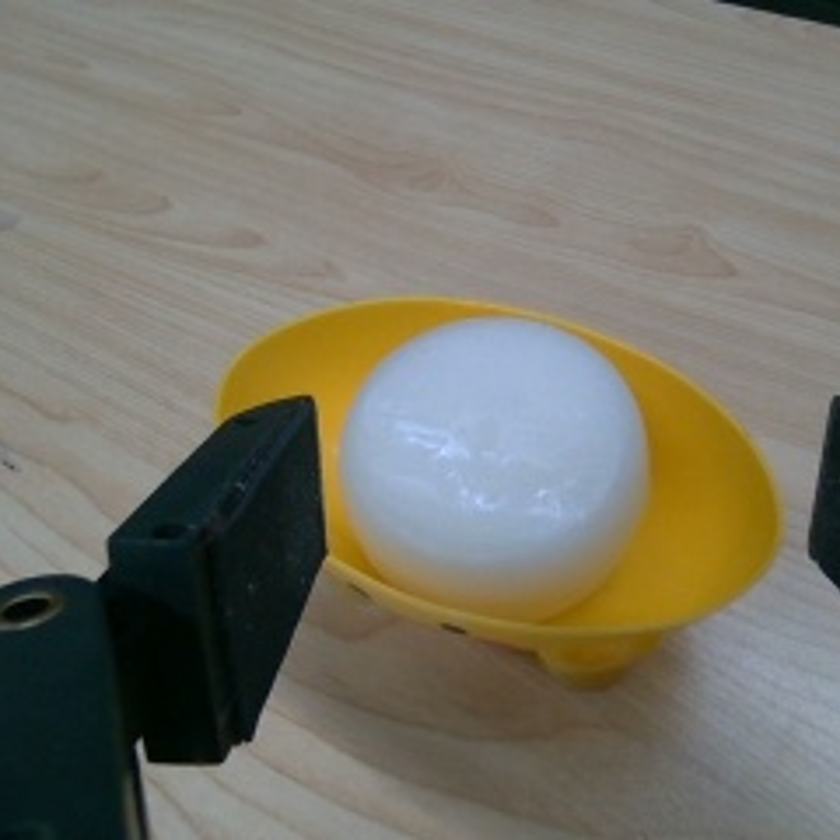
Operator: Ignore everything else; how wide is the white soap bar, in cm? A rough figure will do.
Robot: 6
